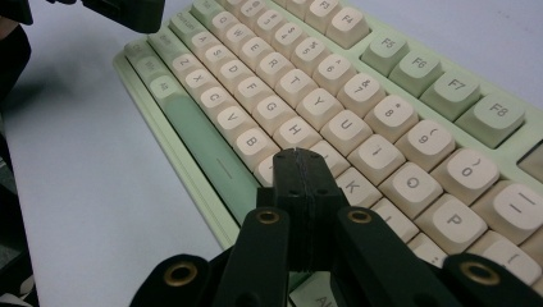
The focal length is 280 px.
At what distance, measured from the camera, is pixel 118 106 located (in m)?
0.204

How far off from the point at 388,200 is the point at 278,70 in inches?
3.44

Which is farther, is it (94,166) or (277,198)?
(94,166)

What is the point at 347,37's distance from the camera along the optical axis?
152mm

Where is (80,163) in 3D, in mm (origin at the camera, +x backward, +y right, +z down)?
(-184, -127, 7)

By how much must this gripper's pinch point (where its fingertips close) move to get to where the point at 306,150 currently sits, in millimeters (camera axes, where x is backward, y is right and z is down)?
(-12, 7, -8)

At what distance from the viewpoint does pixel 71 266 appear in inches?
5.91

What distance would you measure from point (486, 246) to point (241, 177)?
0.096 meters

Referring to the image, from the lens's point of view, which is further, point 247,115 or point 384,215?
point 247,115

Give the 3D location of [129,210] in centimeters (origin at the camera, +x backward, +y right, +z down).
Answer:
(-16.1, -8.2, 3.3)

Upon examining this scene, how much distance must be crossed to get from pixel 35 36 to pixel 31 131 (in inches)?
5.02

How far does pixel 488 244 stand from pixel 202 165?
0.392 feet

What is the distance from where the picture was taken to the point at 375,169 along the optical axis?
117 millimetres

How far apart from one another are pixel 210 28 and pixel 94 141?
0.112 m

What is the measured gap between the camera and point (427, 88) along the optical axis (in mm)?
130

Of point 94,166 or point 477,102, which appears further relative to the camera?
point 94,166

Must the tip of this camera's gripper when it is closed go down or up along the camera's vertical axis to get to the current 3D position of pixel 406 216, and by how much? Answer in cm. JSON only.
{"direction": "down", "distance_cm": 1.9}

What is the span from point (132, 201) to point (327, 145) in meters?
0.118

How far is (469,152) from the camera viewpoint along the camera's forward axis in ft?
0.354

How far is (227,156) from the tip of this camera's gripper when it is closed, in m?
0.037

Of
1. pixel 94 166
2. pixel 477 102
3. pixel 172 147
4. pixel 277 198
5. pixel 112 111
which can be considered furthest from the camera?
pixel 112 111

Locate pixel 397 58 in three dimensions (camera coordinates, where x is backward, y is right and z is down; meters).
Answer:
(-0.137, 0.062, -0.047)

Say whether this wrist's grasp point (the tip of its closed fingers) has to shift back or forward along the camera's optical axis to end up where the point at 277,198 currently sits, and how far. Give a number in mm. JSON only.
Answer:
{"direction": "back", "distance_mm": 37}

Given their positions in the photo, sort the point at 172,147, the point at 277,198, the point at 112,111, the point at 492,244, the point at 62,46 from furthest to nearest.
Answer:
the point at 62,46 > the point at 112,111 > the point at 172,147 > the point at 492,244 > the point at 277,198

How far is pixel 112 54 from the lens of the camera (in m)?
0.236

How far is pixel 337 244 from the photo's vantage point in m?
0.069

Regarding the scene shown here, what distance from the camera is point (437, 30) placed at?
190mm
